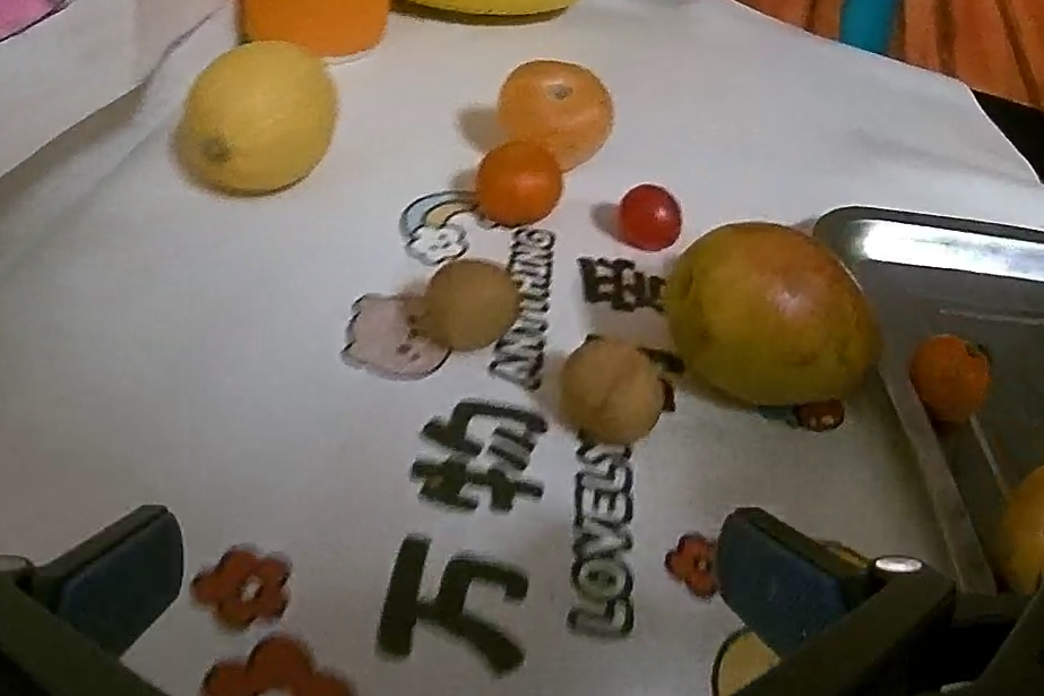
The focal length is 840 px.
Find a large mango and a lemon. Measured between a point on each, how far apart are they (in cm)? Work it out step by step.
Large mango: at (774, 314), depth ≈ 21.4 cm
Lemon: at (257, 116), depth ≈ 27.9 cm
Difference across the image ≈ 16.7 cm
Depth difference = 27.9 − 21.4 = 6.5 cm
Total distance = √(difference across the image² + depth difference²) = √(16.7² + 6.5²) = 17.9 cm
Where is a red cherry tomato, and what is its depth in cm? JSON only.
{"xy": [649, 217], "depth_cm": 29.9}
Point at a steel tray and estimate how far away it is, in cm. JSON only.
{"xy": [1043, 274], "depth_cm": 31.9}
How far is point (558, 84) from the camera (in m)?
0.329
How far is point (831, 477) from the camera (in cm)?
22.0
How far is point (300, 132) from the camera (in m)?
0.289
